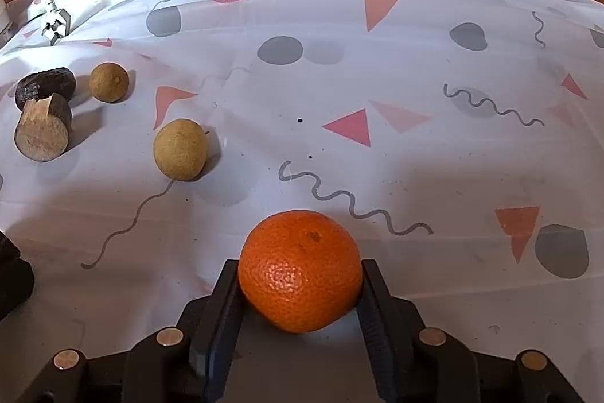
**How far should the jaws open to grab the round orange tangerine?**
I'd estimate 0.039m.

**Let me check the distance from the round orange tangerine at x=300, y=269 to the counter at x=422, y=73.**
Straight line: 0.161m.

